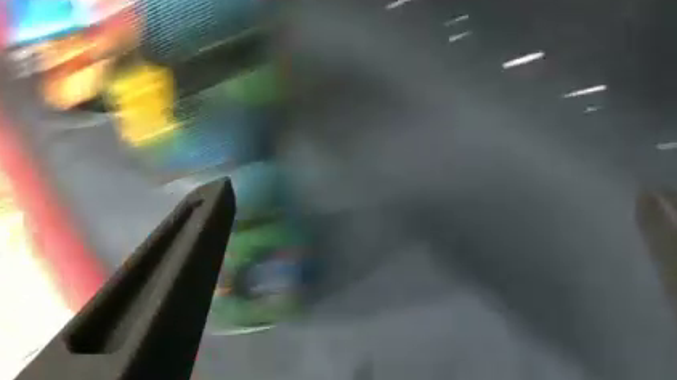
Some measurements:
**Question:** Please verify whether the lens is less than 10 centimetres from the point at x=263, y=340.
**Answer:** no

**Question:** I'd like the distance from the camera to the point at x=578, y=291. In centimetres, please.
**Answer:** It's roughly 27.9 centimetres from the lens.

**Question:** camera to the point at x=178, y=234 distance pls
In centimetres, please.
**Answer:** The depth is 10.5 centimetres.

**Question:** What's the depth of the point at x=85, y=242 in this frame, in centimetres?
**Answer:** Looks like 30.6 centimetres.

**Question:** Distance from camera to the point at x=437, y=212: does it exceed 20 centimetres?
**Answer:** yes

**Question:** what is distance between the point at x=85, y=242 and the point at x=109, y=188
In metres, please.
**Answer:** Somewhere around 0.044 metres.

